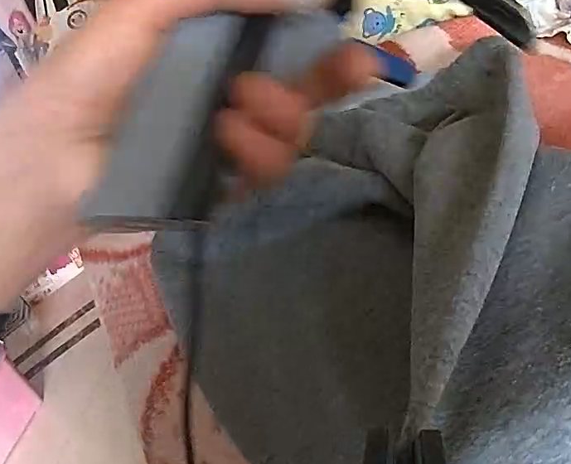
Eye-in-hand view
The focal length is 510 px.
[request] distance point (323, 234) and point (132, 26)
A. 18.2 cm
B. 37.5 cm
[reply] A
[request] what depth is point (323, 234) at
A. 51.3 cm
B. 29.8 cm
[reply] B
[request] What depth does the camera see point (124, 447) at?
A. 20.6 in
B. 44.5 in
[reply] B
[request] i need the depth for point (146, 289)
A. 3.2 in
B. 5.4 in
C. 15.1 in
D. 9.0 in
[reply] C
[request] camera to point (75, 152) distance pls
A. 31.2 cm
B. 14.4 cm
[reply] B
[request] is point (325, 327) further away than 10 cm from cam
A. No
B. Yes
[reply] B
